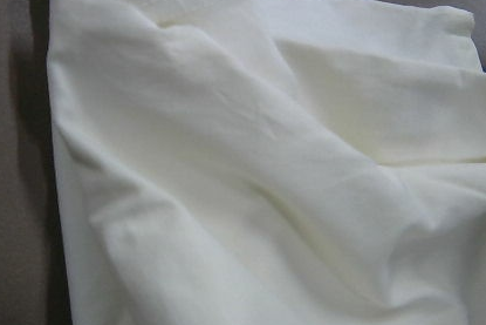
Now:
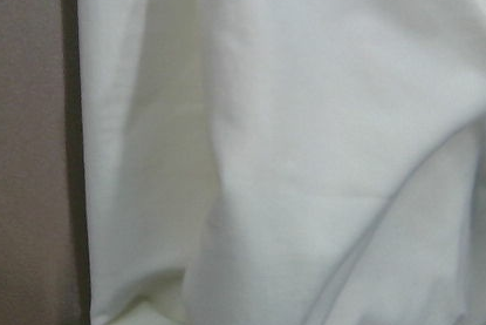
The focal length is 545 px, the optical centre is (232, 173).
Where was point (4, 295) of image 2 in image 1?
out of view
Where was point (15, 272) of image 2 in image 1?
out of view
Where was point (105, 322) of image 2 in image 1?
out of view
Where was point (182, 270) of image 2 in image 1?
out of view
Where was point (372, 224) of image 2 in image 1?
out of view
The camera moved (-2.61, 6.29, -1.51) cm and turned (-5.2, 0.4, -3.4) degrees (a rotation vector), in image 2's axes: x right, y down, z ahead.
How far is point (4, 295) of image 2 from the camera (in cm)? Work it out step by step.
Same point in image 1: out of view, so can't triangulate
Estimated depth ~ 15.1 cm
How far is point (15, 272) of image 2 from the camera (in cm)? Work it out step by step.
Same point in image 1: out of view, so can't triangulate
Estimated depth ~ 15.3 cm
